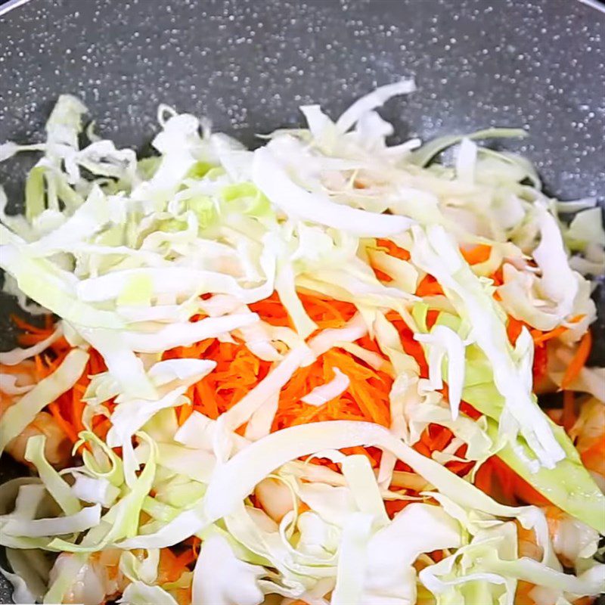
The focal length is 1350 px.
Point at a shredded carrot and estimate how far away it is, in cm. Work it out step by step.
Location: (578, 361)
Edge pixels: (563, 389), (591, 334)
Size in the image = √((591 - 563)² + (389 - 334)²) = 62 px
Physical size ≈ 2.8 cm
Depth = focal length × physical size / size in the image = 1350 × 2.8 / 62 = 61.0 cm
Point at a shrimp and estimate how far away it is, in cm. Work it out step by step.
Location: (560, 538)
Edge pixels: (517, 535), (598, 540)
Size in the image = √((598 - 517)² + (540 - 535)²) = 81 px
Physical size ≈ 3.5 cm
Depth = focal length × physical size / size in the image = 1350 × 3.5 / 81 = 58.3 cm
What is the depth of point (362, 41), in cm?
67.0
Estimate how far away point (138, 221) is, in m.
0.62
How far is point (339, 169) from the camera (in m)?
0.63
